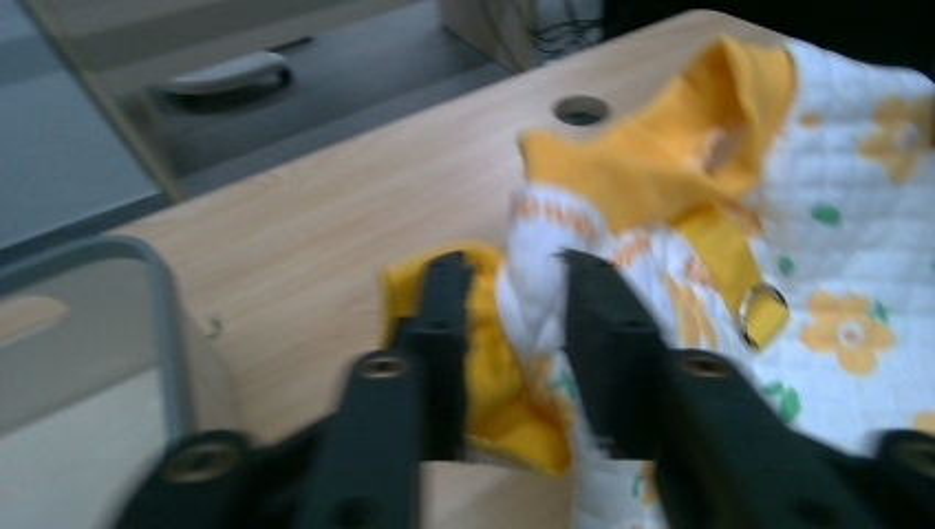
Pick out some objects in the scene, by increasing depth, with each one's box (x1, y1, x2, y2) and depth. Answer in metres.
- yellow cloth: [384, 40, 794, 474]; 0.171 m
- clear plastic bin: [0, 236, 236, 529]; 0.256 m

